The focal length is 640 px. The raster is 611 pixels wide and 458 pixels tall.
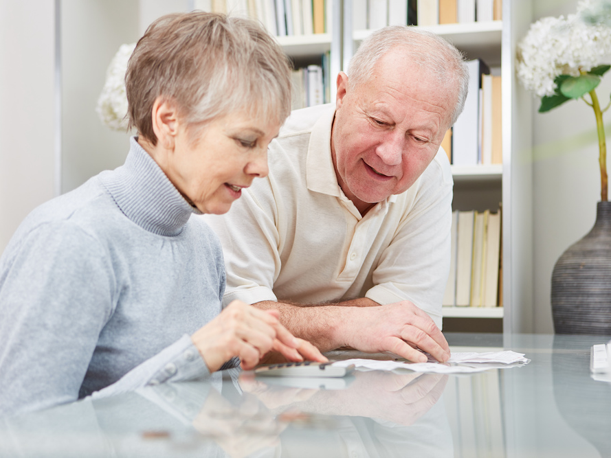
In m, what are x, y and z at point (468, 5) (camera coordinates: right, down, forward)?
(0.52, -0.71, 2.02)

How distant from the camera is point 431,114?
129 centimetres

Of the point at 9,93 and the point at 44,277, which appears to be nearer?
the point at 44,277

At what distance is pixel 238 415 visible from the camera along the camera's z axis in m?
0.58

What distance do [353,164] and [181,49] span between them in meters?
0.59

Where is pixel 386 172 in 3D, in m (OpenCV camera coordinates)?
(0.17, -0.12, 1.34)

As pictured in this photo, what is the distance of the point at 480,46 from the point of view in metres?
2.12

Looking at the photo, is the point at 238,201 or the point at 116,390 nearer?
the point at 116,390

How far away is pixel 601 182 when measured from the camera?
1.95 metres

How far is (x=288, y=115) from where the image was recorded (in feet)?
3.05

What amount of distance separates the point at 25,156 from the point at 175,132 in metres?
1.81

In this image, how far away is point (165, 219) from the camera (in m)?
0.89

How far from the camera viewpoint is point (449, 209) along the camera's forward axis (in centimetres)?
165

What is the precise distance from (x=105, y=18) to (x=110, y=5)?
0.23ft

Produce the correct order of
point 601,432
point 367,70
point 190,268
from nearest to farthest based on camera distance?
point 601,432
point 190,268
point 367,70

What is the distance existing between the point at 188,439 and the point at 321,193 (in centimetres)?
103

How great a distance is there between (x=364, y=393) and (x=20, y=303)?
0.39 metres

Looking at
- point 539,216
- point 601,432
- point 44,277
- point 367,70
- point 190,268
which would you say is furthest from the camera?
point 539,216

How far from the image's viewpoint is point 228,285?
4.39 ft

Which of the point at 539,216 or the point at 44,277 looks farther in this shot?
the point at 539,216

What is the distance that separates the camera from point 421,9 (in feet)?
6.79

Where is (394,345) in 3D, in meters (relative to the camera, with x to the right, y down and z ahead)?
(0.15, 0.19, 1.04)

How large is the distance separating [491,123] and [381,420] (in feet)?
5.41
